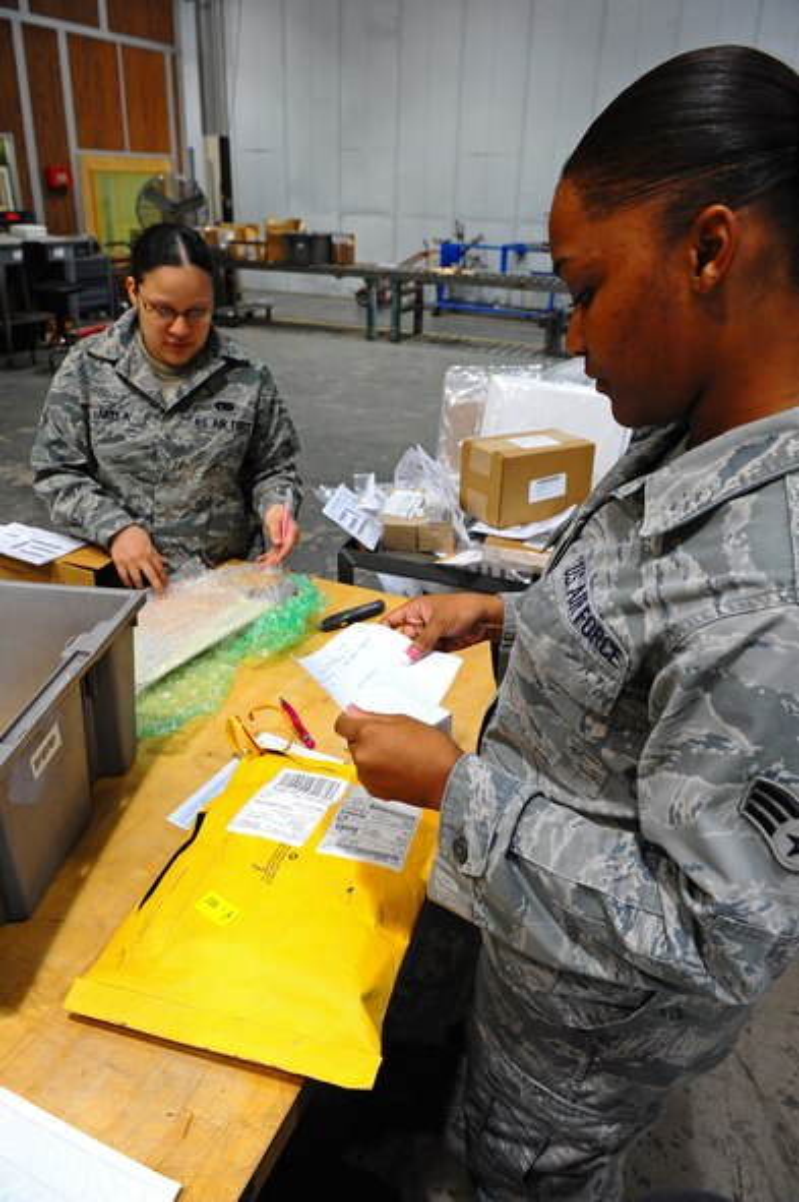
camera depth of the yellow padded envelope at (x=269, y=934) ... 96.9cm
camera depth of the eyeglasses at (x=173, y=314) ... 171.7cm
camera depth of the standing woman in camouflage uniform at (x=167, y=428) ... 181.5cm
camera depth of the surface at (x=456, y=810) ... 90.2cm
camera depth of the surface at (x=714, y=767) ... 76.6cm
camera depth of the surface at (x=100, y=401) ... 180.1cm
